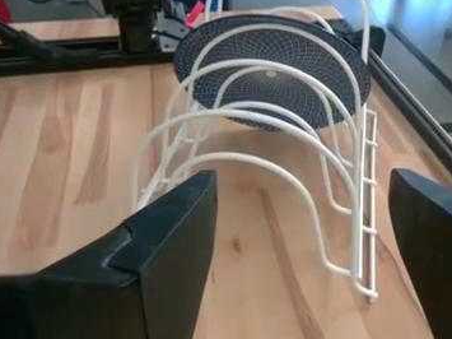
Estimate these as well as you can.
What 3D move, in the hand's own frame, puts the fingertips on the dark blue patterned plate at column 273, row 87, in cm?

left: 1.7 centimetres / down: 7.4 centimetres / forward: 33.7 centimetres

